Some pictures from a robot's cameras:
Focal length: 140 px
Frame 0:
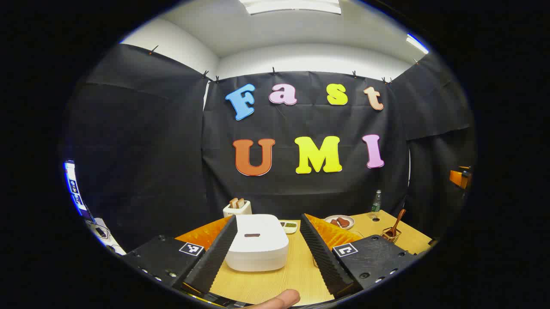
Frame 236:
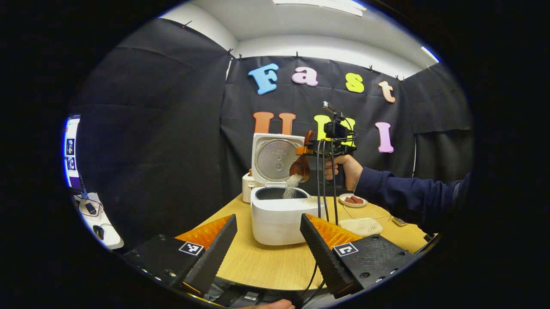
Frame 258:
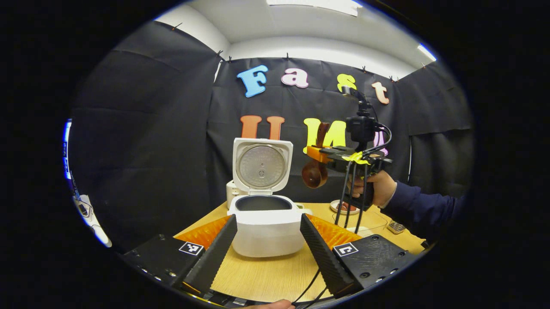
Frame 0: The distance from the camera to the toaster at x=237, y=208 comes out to 685 mm.
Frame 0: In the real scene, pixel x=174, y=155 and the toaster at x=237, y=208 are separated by 569 mm, point to point.
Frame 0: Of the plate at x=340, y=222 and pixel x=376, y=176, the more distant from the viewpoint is pixel x=376, y=176.
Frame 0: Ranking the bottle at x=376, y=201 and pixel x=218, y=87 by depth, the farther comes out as pixel x=218, y=87.
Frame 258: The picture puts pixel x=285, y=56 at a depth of 922 mm.
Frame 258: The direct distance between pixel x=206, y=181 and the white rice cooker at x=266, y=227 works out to 809 mm.
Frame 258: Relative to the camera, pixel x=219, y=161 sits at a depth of 929 mm.
